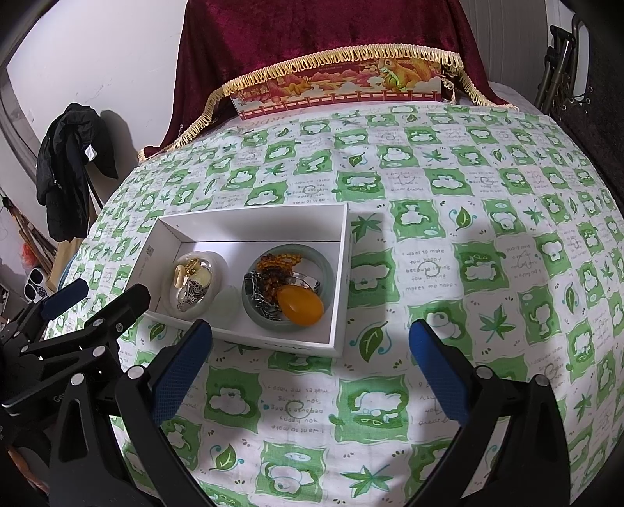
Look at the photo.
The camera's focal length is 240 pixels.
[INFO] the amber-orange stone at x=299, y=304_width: 3 centimeters.
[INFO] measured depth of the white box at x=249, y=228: 20 centimeters.
